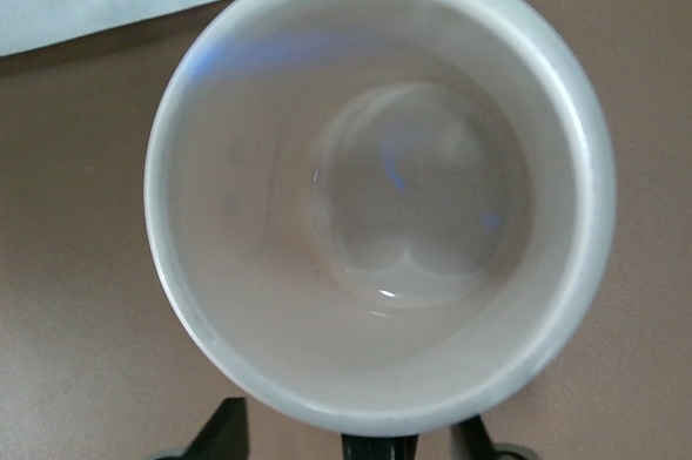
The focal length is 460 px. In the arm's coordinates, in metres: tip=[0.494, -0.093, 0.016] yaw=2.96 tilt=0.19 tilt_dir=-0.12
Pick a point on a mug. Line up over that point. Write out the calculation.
Mug: at (377, 187)
Spot straight below the gripper: (362, 384)
Gap right in the image ≈ 0.008 m
Gap up in the image ≈ 0.080 m
Image right, in the arm's axes = (cos(yaw), sin(yaw)) = (cos(2.96), sin(2.96)) = (-0.984, 0.181)
Image up, in the arm's axes = (-sin(yaw), cos(yaw)) = (-0.181, -0.984)
Move = gap right × image right + gap up × image up = 0.008 × (-0.984, 0.181) + 0.080 × (-0.181, -0.984) = (-0.022, -0.077) m
Goal = tip + move = (0.494, -0.093) + (-0.022, -0.077) = (0.472, -0.170) m
Length of the move = √((-0.022)² + (-0.077)²) = 0.080 m
Lined up before moving (within 0.02 m)? 0.080 ≥ 0.02, so no
